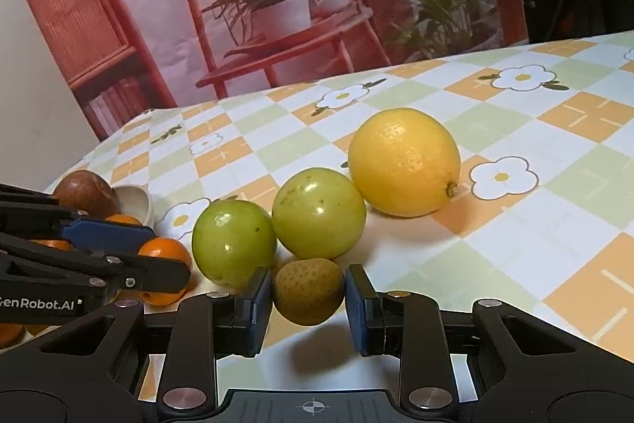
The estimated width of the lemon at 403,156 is 5.3 cm.
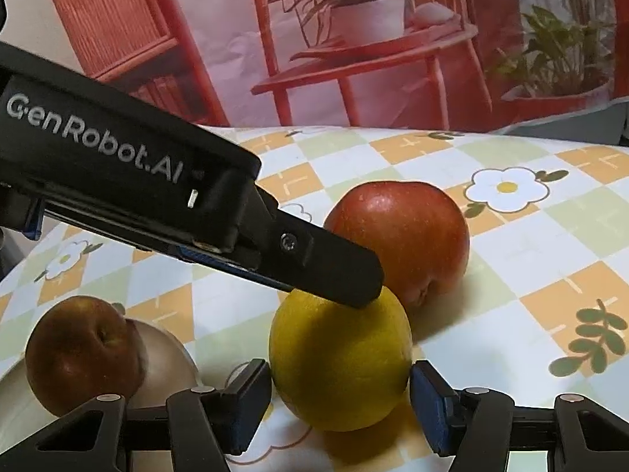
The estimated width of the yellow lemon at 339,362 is 4.5 cm.
